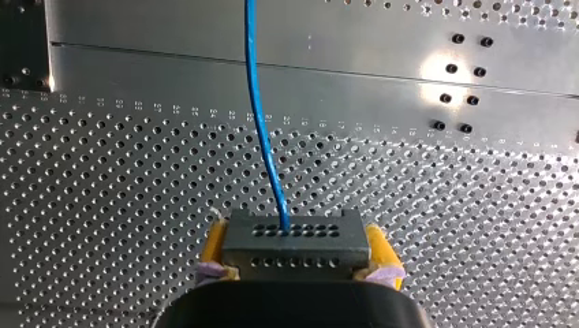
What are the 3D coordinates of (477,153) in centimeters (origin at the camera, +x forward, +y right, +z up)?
(46.2, 20.8, 2.4)

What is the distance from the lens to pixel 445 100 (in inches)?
17.35

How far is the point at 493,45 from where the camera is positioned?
0.426 metres

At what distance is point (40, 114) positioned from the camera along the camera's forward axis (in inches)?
17.48

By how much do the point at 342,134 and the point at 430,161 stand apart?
0.347 ft

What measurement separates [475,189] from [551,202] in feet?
0.301

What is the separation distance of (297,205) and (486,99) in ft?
0.778

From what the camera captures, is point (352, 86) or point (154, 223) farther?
point (154, 223)

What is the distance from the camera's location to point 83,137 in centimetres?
45.3

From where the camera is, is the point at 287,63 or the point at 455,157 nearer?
the point at 287,63

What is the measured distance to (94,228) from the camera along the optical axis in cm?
48.6

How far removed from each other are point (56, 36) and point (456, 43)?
40.8 centimetres

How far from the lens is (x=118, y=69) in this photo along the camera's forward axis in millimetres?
430

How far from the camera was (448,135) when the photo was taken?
0.455 meters

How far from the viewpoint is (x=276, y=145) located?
457 millimetres

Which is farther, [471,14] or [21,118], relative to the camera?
[21,118]

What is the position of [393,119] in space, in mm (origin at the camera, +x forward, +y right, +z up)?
(449, 112, 61)
